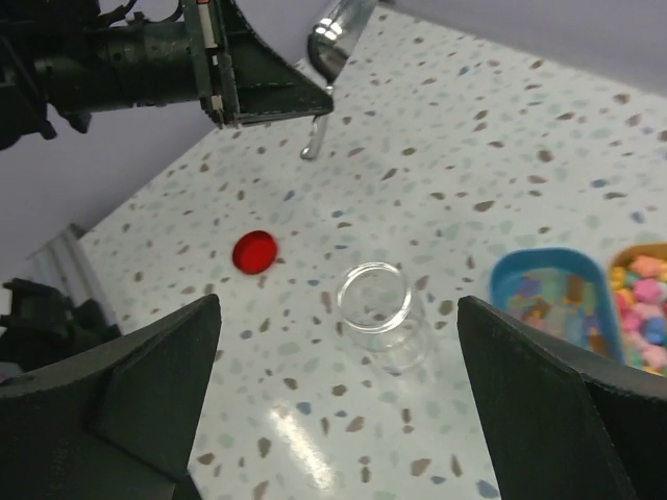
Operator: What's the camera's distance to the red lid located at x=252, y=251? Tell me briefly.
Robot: Close to 564 mm.
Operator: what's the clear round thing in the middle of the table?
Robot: a clear cup or glass
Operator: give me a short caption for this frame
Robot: Robot grippers over a speckled tabletop
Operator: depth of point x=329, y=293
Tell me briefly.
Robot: 499 mm, roughly.
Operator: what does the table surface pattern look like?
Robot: It's pale with scattered brown, tan and grey flecks, like terrazzo.
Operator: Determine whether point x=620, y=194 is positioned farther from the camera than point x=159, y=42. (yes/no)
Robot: yes
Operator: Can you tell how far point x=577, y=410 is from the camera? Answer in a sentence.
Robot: It's 74 mm away.
